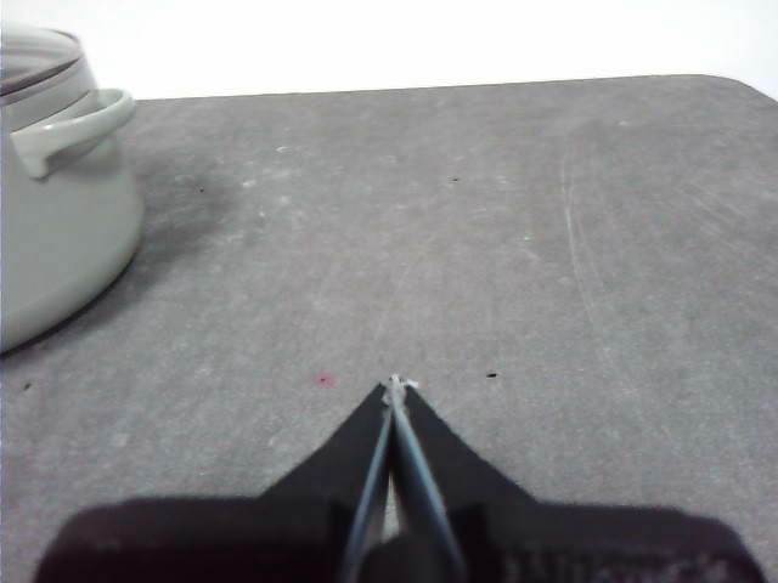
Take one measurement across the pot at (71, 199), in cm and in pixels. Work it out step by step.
Physical span ≈ 15.7 cm
Opposite edges: (71, 37), (71, 313)
Span in the image = 313 - 37 = 276 px
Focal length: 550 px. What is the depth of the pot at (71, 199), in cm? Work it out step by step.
Distance = focal length · physical span / span in the image = 550 · 15.7 / 276 = 31.3 cm
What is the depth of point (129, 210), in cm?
35.5
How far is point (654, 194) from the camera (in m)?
0.441
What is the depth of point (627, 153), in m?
0.509
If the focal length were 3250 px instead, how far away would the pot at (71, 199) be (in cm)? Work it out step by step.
Distance = focal length · physical span / span in the image = 3250 · 15.7 / 276 = 184.9 cm
